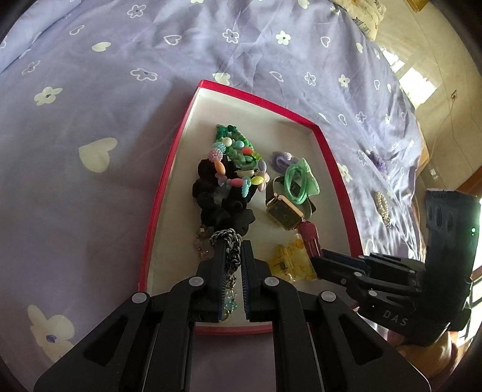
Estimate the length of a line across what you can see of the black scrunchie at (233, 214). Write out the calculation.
Real size ≈ 5.6 cm
Edges: (192, 185), (255, 219)
Size in the image = √((255 - 192)² + (219 - 185)²) = 72 px
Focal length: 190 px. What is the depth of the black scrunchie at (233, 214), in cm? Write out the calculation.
Depth = focal length × real size / size in the image = 190 × 5.6 / 72 = 14.8 cm
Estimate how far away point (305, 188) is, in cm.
19.4
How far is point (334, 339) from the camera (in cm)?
4.3
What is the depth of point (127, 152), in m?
0.14
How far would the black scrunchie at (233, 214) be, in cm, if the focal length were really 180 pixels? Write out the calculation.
Depth = focal length × real size / size in the image = 180 × 5.6 / 72 = 14.0 cm
